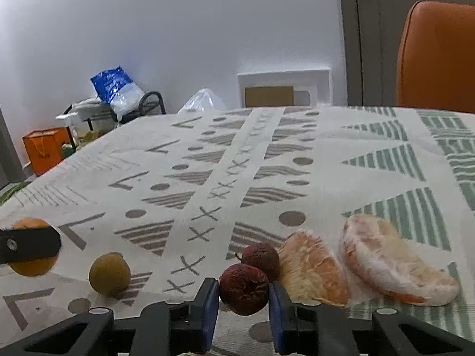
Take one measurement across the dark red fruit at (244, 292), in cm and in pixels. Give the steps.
Actual span ~ 2.0 cm
Edges: (244, 264), (244, 315)
Span in the image = 315 - 264 = 51 px
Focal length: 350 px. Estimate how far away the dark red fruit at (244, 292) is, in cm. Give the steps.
Depth = focal length * actual span / span in the image = 350 * 2.0 / 51 = 13.7 cm
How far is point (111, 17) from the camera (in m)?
1.706
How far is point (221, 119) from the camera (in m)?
0.473
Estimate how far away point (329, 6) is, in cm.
138.9
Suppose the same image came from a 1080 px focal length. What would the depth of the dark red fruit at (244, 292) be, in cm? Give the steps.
Depth = focal length * actual span / span in the image = 1080 * 2.0 / 51 = 42.4 cm
